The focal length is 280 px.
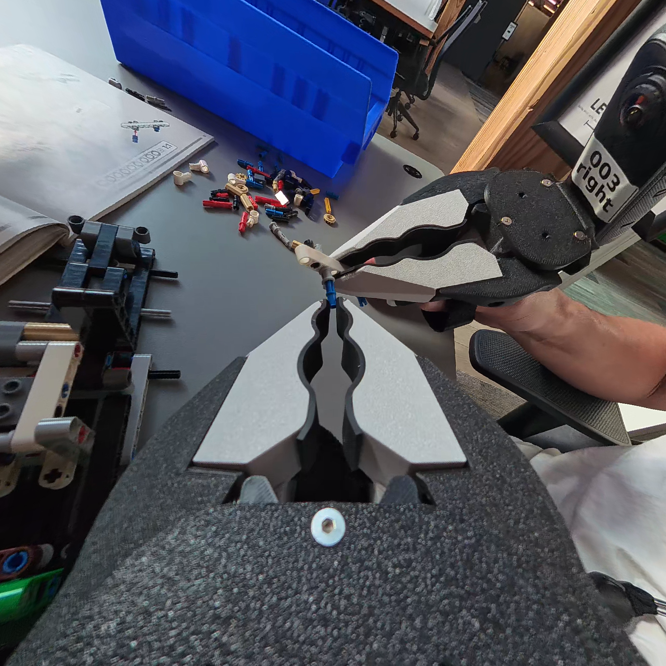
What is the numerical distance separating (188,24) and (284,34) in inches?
3.83

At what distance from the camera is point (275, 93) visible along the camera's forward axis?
286 millimetres

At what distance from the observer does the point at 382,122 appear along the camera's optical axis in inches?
110.45

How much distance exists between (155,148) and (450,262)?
271 mm

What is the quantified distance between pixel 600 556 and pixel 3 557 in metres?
0.345

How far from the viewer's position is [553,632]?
0.128 ft

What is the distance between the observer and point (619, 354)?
0.298 metres

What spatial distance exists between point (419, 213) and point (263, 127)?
25.2cm

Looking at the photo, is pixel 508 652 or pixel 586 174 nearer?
pixel 508 652

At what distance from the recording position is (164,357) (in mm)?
160

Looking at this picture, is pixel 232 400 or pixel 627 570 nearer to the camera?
pixel 232 400

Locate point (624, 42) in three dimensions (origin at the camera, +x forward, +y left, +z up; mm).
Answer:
(353, -368, 367)

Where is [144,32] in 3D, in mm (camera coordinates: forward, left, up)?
(277, 187, 299)

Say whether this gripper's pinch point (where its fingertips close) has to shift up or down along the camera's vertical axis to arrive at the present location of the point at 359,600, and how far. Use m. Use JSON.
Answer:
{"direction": "down", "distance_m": 0.054}

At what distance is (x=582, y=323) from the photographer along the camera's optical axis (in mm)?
273

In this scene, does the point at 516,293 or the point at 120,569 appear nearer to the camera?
the point at 120,569

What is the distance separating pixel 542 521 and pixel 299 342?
0.079m

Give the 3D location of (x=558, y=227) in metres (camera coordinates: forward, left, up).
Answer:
(0.164, -0.133, 0.062)

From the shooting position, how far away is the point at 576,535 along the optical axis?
23.1 cm

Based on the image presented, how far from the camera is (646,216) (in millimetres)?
382

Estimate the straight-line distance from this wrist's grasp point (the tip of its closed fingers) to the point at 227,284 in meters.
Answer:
0.094

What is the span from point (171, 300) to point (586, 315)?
36.5 centimetres

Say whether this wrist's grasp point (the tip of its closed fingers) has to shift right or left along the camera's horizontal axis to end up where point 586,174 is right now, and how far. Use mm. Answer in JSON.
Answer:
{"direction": "right", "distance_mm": 143}

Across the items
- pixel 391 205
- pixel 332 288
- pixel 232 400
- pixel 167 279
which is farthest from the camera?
pixel 391 205

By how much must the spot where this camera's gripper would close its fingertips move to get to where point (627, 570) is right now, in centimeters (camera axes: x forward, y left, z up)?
(4.8, -21.2, -18.5)

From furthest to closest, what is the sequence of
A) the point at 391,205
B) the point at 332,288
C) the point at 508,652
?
1. the point at 391,205
2. the point at 332,288
3. the point at 508,652

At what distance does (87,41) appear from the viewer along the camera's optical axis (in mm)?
307
